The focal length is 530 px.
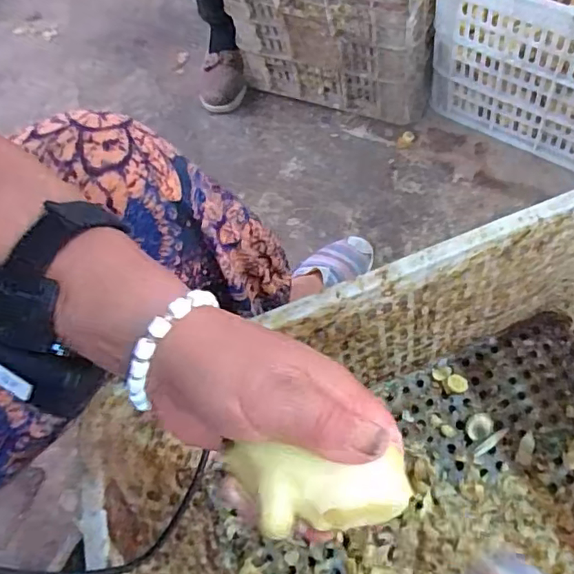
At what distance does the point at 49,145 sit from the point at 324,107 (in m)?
0.65

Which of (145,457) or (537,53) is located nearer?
(145,457)

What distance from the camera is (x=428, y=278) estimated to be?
1.567 ft

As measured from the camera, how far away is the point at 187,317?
26.4cm

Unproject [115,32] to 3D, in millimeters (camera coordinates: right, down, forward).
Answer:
(-360, -545, 1126)

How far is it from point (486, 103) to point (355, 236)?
312 mm

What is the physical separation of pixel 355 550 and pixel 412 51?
2.142 feet

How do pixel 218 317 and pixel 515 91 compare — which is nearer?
pixel 218 317

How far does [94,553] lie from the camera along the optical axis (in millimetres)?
414

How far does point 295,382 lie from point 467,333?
0.45 metres

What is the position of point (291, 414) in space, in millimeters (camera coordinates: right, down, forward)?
(4, 52, 242)

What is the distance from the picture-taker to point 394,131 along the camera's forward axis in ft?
2.93

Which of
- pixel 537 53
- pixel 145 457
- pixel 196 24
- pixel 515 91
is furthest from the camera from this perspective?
pixel 196 24

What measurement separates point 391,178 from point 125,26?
69.4cm

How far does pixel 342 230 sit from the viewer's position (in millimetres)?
822

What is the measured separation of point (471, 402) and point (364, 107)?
1.711 feet

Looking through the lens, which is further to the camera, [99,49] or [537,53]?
[99,49]

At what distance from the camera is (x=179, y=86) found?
103.5 centimetres

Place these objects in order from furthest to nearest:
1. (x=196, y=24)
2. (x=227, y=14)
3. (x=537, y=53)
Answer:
(x=196, y=24)
(x=227, y=14)
(x=537, y=53)

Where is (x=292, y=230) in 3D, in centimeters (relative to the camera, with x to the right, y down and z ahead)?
(1.2, -9.3, 84.0)

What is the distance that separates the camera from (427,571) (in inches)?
23.36

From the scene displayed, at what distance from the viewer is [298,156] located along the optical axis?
0.90 meters

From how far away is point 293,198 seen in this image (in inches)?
34.23
